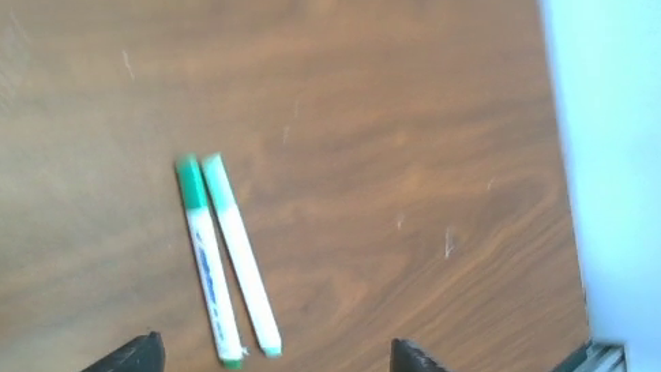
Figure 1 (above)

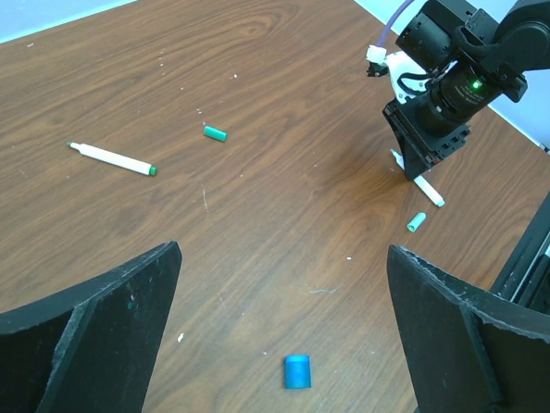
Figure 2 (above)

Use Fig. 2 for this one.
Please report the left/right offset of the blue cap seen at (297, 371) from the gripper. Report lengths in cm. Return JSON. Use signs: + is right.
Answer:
{"right_cm": 0.4}
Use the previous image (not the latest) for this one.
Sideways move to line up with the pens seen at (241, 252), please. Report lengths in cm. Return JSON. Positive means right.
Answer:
{"right_cm": -2.8}
